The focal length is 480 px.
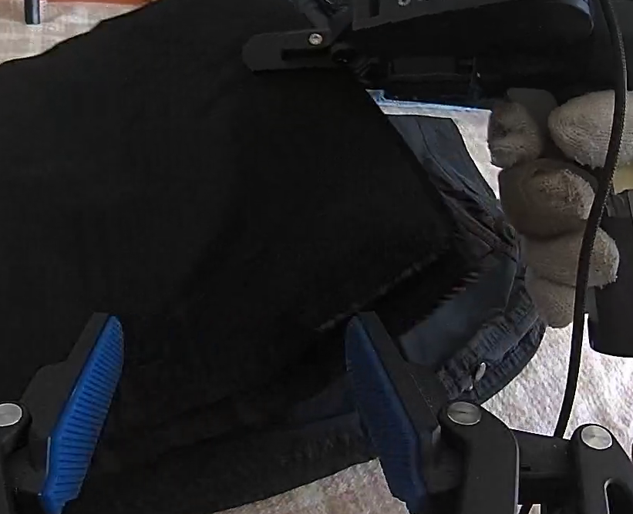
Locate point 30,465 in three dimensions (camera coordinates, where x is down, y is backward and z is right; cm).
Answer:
(3.7, -6.3, -4.5)

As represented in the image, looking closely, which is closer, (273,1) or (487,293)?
(273,1)

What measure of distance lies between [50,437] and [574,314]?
0.16m

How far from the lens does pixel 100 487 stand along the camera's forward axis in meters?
0.14

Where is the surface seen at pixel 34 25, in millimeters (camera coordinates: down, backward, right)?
(-212, -343, -257)

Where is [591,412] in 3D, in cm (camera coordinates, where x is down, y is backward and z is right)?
(10.5, -26.2, 18.3)

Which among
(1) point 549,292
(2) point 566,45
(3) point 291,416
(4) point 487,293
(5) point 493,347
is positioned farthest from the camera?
(4) point 487,293

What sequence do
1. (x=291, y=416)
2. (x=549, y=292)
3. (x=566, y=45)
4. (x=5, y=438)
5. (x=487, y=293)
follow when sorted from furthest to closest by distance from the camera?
(x=487, y=293) → (x=291, y=416) → (x=549, y=292) → (x=566, y=45) → (x=5, y=438)

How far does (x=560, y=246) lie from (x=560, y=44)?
70mm

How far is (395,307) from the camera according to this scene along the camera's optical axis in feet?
0.47

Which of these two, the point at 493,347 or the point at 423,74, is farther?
the point at 493,347

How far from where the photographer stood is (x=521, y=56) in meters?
0.15

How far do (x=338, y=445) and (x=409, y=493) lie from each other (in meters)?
0.12

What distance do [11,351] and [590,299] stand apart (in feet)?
0.71

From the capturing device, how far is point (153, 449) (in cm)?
15.5

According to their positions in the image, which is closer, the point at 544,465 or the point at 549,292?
the point at 544,465

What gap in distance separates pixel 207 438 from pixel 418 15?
16.2 cm

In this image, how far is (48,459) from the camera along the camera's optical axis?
65 mm

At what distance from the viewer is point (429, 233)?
5.82 inches

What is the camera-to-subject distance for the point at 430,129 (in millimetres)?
396

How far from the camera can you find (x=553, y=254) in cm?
15.6

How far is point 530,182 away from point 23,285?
0.20 metres

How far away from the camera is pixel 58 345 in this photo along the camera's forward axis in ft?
0.51
